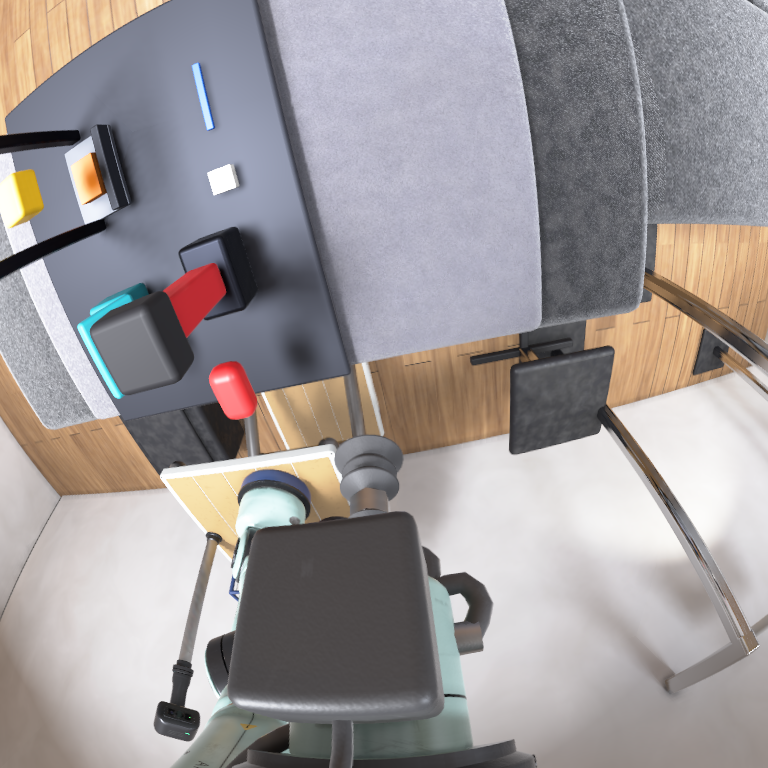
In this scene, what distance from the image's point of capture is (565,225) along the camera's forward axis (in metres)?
0.727

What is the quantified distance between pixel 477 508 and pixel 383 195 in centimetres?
150.5

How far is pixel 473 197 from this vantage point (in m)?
0.640

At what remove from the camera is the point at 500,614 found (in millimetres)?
1237

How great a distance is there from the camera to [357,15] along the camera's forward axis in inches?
16.94

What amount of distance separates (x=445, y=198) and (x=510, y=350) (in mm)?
1174

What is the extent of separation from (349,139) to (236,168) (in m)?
0.209

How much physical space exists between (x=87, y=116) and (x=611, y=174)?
113.4cm

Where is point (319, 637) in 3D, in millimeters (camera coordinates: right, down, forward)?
(-9, 37, 45)

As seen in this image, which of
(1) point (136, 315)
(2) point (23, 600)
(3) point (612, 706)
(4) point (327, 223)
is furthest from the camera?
(2) point (23, 600)

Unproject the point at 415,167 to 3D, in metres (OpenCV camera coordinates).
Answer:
(0.058, -0.399, 0.606)

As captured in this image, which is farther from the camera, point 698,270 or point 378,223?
point 698,270

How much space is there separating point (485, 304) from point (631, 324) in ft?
4.925

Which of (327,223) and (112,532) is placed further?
(112,532)

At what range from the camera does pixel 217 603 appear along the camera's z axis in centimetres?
146.2

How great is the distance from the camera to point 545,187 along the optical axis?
67.9 cm

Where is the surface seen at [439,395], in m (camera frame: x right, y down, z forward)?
(0.286, 0.059, 1.904)

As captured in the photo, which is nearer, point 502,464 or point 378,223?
point 378,223

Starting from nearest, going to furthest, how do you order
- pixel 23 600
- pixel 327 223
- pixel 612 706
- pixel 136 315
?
pixel 136 315, pixel 327 223, pixel 612 706, pixel 23 600

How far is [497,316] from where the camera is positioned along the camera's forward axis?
2.570 feet

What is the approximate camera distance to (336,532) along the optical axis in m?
0.061

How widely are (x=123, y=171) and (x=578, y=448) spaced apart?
2211 mm

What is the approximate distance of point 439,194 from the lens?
0.636m
